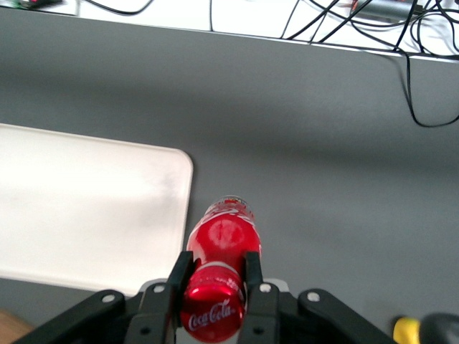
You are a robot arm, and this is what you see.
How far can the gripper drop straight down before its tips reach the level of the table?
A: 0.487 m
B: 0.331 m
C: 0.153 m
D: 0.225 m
B
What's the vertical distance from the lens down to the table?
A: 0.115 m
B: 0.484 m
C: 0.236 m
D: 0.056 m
B
